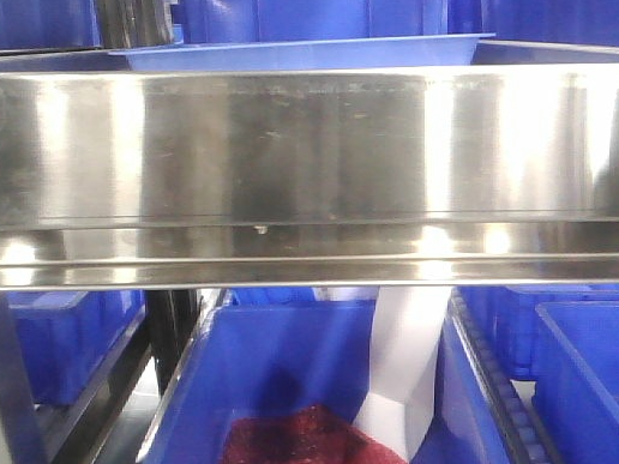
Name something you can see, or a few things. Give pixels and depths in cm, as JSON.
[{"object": "blue plastic tray", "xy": [407, 52], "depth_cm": 49.0}, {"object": "roller conveyor rail", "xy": [498, 392], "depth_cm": 98.1}, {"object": "stainless steel shelf edge", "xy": [524, 162], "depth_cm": 25.8}]
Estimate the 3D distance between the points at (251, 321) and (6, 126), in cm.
66.0
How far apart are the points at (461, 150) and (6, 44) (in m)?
0.700
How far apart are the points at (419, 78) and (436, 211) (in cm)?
5.9
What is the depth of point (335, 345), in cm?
88.9
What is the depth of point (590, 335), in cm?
90.4
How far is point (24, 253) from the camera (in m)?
0.302
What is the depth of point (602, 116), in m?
0.255
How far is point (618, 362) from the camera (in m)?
0.911
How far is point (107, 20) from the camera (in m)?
1.035
